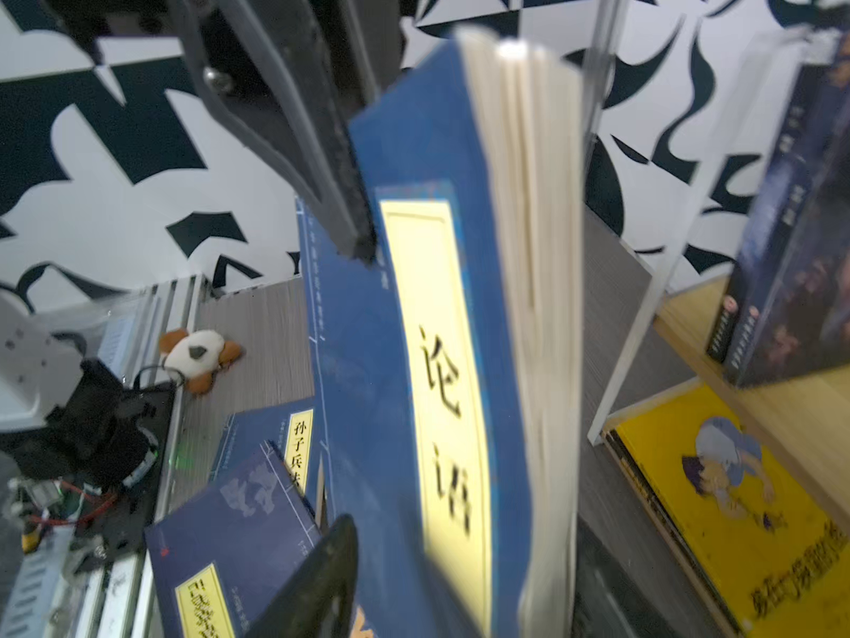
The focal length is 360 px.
I need to move sideways to line up with the navy book at pixel (232, 543), and the move is 0.217 metres to the left.
The remaining forward travel before the fingers are even with the navy book at pixel (232, 543) is 0.160 metres.
The up/down move of the end effector in its own frame that lines it up with the yellow label at pixel (197, 594) is 0.256 metres down.
To face the navy book at pixel (232, 543) head-on, the arm should shift in its camera frame down.
The yellow label at pixel (197, 594) lies ahead of the gripper tips, along the gripper axis, by 0.122 metres.
